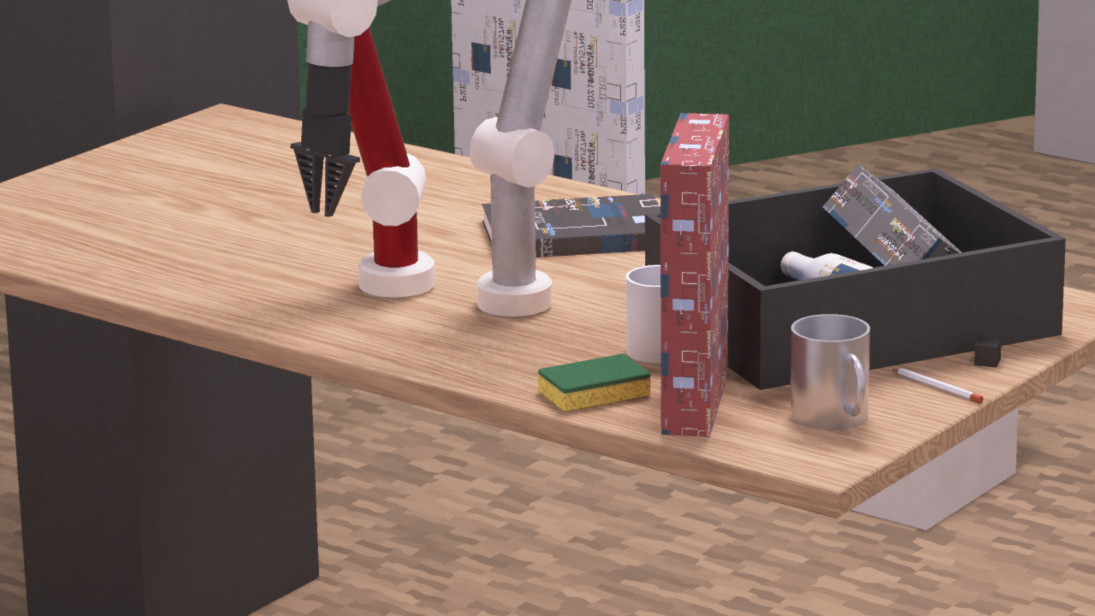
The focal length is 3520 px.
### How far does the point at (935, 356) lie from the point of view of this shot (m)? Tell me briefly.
I'd say 4.08 m.

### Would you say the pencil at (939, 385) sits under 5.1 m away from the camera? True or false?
True

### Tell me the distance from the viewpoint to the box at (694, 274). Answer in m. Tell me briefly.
The camera is 3.80 m from the box at (694, 274).

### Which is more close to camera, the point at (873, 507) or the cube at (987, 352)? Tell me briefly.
The cube at (987, 352) is closest.

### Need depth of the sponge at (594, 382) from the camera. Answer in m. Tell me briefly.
Looks like 3.94 m.

